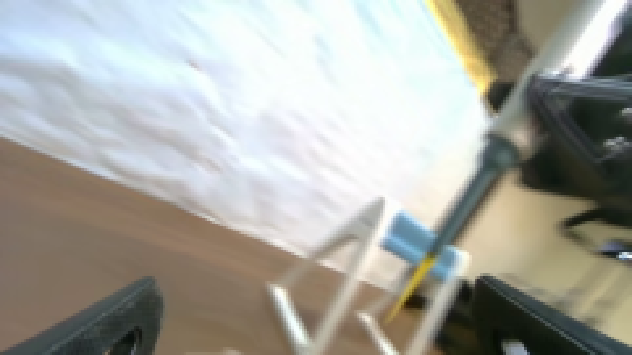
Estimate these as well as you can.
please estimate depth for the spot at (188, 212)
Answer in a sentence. It's 0.654 m away.
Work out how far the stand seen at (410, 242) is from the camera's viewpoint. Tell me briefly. Maybe 0.557 m.
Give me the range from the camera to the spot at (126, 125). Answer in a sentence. I'd estimate 0.545 m.
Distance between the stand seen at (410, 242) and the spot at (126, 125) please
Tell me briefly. Close to 0.528 m.
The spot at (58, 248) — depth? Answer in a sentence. That's 0.369 m.
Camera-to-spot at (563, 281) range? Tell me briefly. Maybe 2.402 m.
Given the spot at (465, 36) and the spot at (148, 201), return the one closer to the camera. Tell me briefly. Should be the spot at (148, 201).
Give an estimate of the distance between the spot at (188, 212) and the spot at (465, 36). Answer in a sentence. It comes to 0.793 m.
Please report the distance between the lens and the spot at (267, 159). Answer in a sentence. The spot at (267, 159) sits about 0.703 m away.
